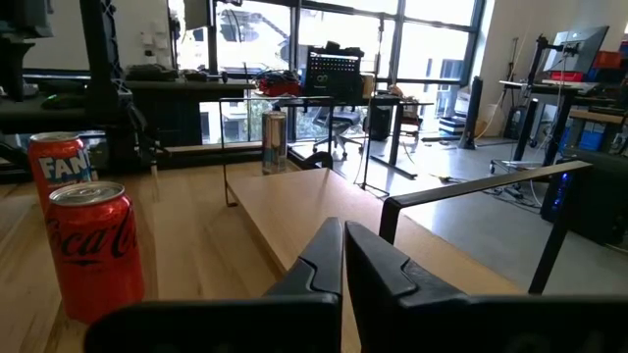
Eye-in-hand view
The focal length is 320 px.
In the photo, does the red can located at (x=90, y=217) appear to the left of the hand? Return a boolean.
True
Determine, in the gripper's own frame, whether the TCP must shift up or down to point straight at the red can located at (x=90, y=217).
down
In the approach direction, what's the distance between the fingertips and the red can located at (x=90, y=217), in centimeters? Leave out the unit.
14.0
